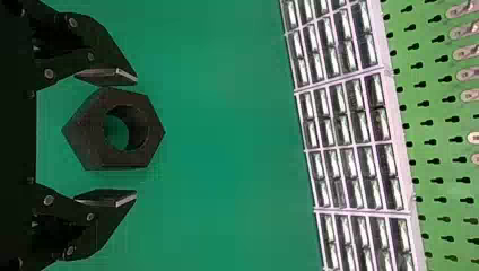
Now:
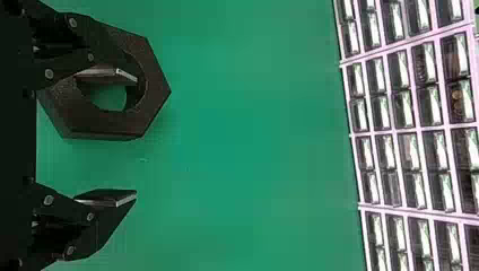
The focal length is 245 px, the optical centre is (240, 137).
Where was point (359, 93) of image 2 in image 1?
[310, 116]
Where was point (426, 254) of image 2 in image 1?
[365, 244]
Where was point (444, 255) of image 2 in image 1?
[377, 243]
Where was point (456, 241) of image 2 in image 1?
[384, 231]
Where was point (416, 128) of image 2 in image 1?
[352, 144]
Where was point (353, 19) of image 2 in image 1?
[302, 57]
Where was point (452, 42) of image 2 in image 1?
[372, 79]
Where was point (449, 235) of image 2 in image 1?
[379, 227]
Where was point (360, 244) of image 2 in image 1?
[317, 241]
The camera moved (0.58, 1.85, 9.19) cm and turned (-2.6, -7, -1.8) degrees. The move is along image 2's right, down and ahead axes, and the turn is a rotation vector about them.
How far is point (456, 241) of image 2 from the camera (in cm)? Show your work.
Same point in image 1: (384, 231)
Lens distortion: small
With the camera's turn undone = (384, 231) rotated by (2.6, 7, 1.8) degrees = (421, 231)
Shift in x = 421 - 456 = -35 px
Pixels from centre = 421 - 240 = 181 px
Depth = (focal length · move right - pixels from centre · move ahead) / shift = (245 · 0.58 - 181 · 9.19) / (-35) = (142.1 - 1663.39) / (-35) = -1521.29 / (-35) = 43.5 cm
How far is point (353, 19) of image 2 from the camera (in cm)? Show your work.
Same point in image 1: (302, 57)
Lens distortion: small
With the camera's turn undone = (302, 57) rotated by (2.6, 7, 1.8) degrees = (339, 44)
Shift in y = 44 - 19 = 25 px
Pixels from centre = 44 - 137 = -93 px
Depth = (focal length · move down - pixels from centre · move ahead) / shift = (245 · 1.85 - (-93) · 9.19) / 25 = (453.25 - (-854.67)) / 25 = 1307.92 / 25 = 52.3 cm
